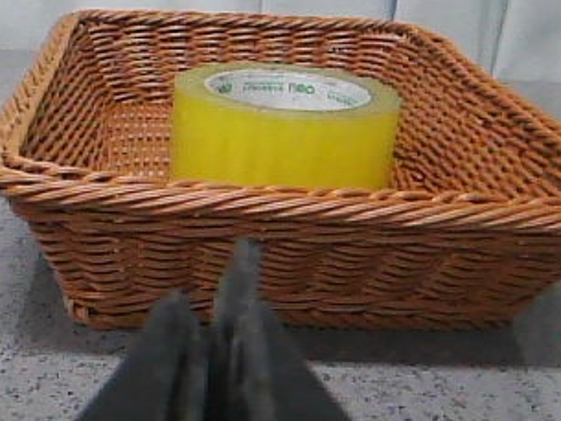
A string stretched from the roll @ column 284, row 124 to the surface at column 243, row 219 would measure 10.6 centimeters.
A string stretched from the surface at column 422, row 285 to the surface at column 105, row 236 would measure 11.6 centimeters.
A string stretched from the surface at column 332, row 98 to the surface at column 263, row 26 would measure 15.1 centimeters.
A string stretched from the surface at column 539, row 350 to the surface at column 57, row 317 would measure 18.3 centimeters.
In this image, the depth of the roll @ column 284, row 124 is roughly 39.0 centimeters.
The depth at the surface at column 105, row 236 is 29.8 centimeters.
In camera coordinates, the surface at column 539, row 350 has a depth of 35.5 centimeters.
